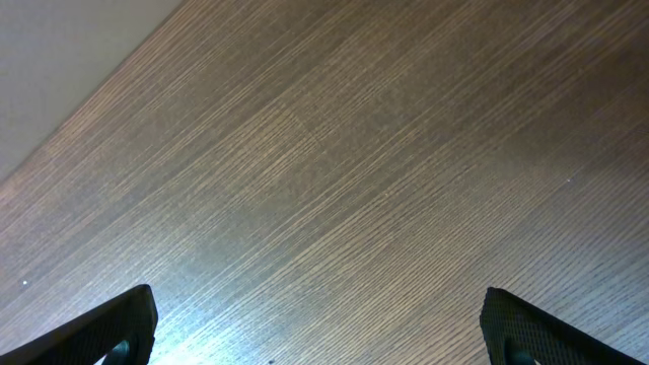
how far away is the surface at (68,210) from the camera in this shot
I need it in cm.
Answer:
31.1 cm
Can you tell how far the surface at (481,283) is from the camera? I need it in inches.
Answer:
9.6 in
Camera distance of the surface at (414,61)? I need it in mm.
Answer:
271 mm
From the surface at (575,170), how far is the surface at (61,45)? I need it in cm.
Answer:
41.2 cm
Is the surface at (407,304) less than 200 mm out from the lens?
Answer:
no
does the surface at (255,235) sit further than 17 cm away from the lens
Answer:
yes
